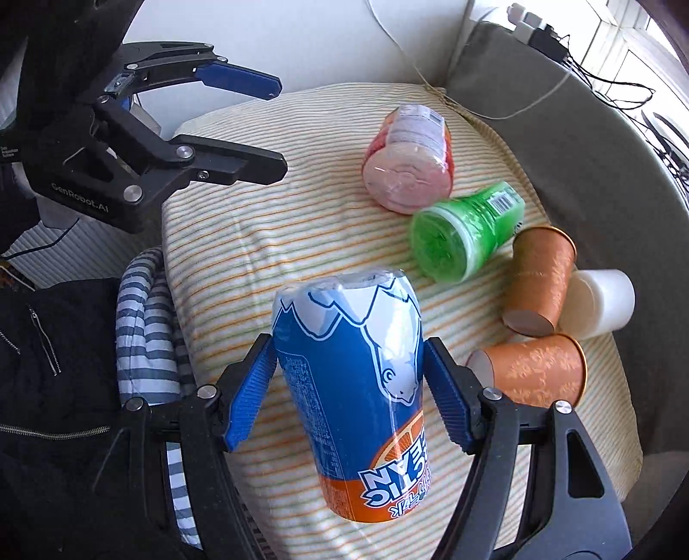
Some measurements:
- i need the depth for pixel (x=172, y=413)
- 0.064m.
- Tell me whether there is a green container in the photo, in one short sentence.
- Yes, there is a green container in the photo.
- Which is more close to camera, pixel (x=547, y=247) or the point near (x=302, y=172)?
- Pixel (x=547, y=247).
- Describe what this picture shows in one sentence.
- A gripper holds a blue and orange can-shaped container above a cloth-covered surface with other cups and containers lying on it, while another gripper is visible at the upper left.
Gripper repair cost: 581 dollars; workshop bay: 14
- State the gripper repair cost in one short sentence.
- The gripper repair cost is 581 dollars.
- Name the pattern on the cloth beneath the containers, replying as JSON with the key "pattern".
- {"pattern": "stripes"}
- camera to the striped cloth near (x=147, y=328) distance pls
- 0.204m.
